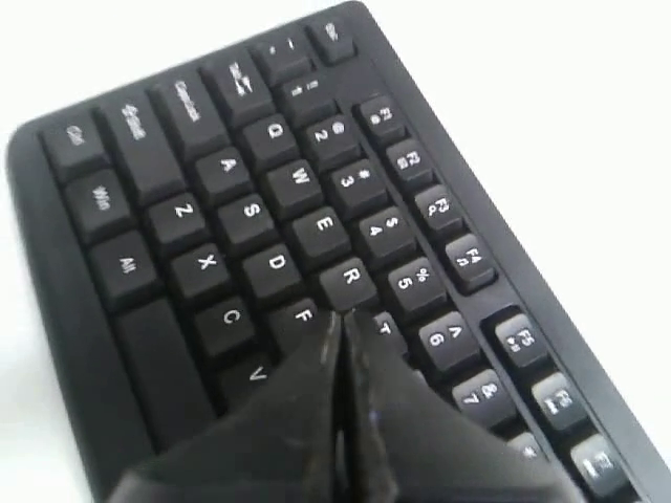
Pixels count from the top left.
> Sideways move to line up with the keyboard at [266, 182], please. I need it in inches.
left 0.9 in
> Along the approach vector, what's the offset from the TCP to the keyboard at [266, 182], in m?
0.062 m
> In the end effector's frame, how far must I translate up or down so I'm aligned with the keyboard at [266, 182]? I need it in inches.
up 1.2 in
